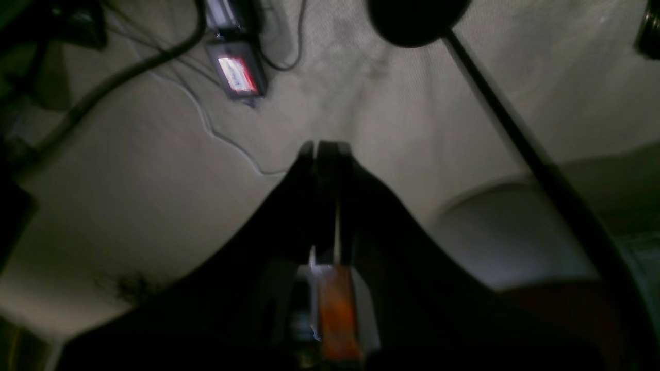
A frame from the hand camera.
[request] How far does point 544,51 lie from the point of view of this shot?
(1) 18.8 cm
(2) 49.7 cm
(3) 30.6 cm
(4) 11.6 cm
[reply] (3) 30.6 cm
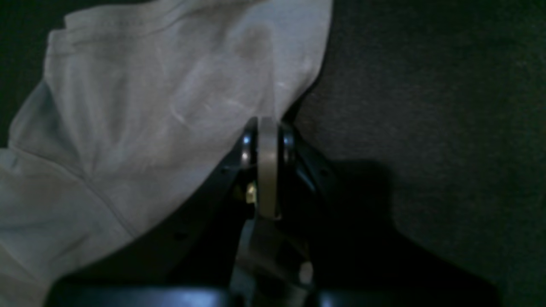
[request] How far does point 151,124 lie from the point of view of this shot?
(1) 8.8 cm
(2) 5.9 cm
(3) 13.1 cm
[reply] (3) 13.1 cm
